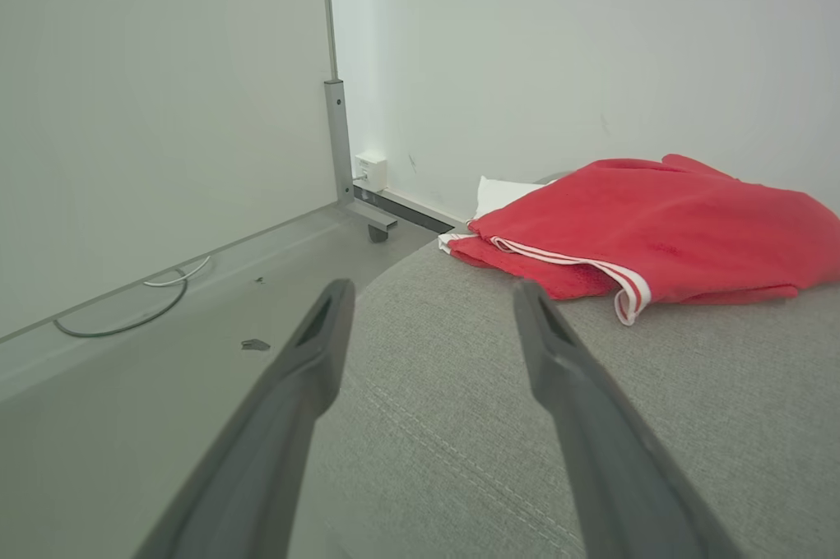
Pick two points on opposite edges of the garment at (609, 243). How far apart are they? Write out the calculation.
Real span ≈ 27.3 cm
Opposite edges: (473, 264), (830, 210)
Apparent span = √((830 - 473)² + (264 - 210)²) = 361 px
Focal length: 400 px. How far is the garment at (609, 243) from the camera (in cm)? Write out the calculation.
Distance = focal length · real span / apparent span = 400 · 27.3 / 361 = 30.2 cm
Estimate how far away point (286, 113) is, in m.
0.853
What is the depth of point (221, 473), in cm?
5.9
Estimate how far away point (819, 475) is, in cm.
19.3
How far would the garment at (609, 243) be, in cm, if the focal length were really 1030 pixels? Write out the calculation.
Distance = focal length · real span / apparent span = 1030 · 27.3 / 361 = 77.9 cm
